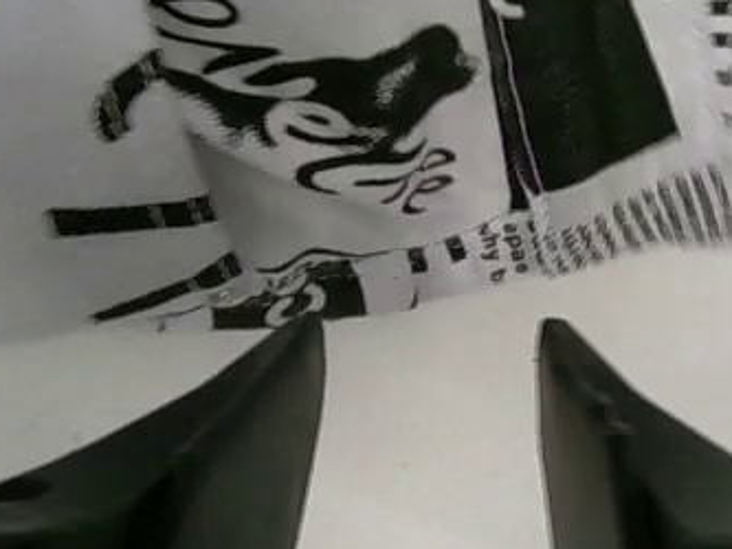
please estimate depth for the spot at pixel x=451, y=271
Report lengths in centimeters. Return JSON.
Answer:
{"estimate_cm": 18.5}
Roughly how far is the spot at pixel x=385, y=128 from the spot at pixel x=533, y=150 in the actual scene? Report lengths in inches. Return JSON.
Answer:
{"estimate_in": 1.2}
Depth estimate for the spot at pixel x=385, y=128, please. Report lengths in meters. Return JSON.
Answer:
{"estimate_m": 0.161}
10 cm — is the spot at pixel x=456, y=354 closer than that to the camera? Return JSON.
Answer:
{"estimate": false}
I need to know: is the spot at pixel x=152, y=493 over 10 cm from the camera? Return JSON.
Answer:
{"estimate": false}
